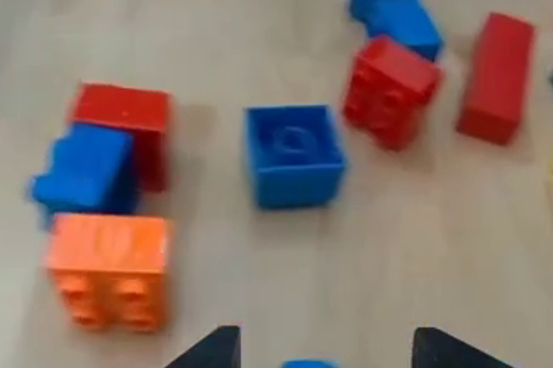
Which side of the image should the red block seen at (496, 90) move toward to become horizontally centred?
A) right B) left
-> B
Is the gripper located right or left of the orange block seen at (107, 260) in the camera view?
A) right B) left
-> A
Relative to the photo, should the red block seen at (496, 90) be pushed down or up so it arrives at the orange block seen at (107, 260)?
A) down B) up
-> A
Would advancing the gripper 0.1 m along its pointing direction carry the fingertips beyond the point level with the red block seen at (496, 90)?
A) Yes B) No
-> B
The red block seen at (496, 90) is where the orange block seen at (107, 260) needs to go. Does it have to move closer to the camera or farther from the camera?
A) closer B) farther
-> B
